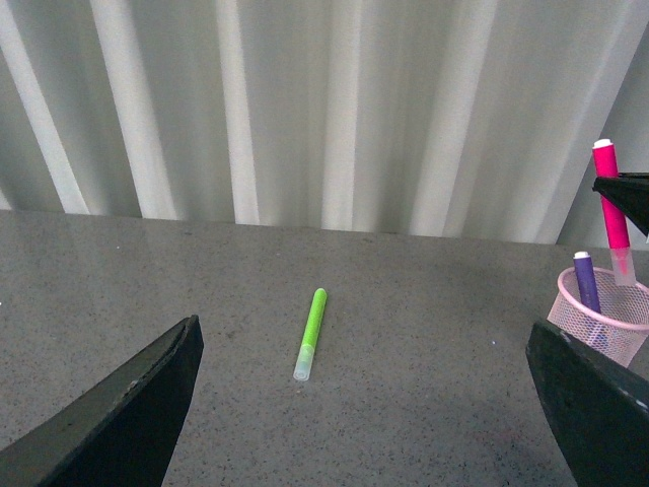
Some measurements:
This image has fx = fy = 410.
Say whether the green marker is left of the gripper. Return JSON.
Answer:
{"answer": true}
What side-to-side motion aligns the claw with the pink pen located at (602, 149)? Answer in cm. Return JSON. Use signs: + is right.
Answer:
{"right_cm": 21.3}
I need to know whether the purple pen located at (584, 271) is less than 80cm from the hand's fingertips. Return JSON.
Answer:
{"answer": true}
